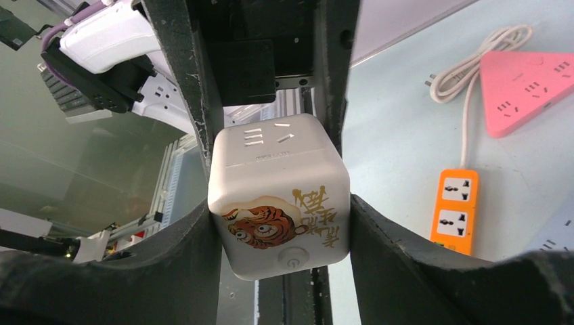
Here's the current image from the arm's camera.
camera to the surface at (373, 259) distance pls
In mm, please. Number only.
92

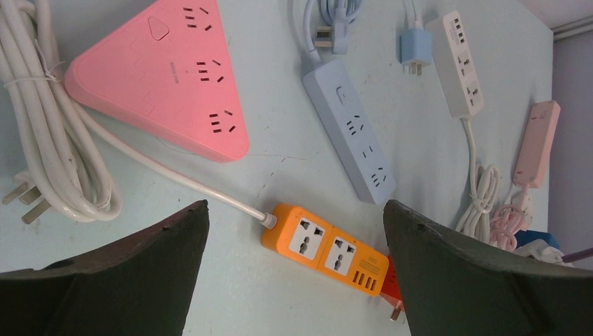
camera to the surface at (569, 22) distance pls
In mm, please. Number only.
718

